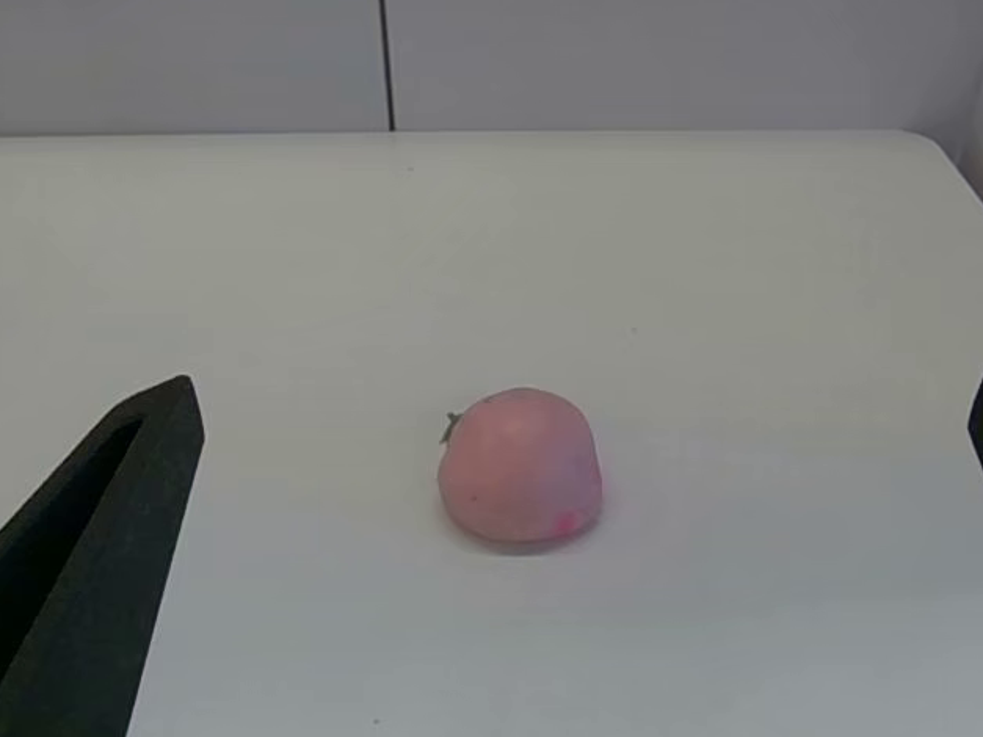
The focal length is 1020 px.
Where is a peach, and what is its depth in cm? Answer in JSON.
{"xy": [521, 461], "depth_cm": 34.0}
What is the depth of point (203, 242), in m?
0.557
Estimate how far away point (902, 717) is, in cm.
30.5
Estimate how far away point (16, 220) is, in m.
0.587
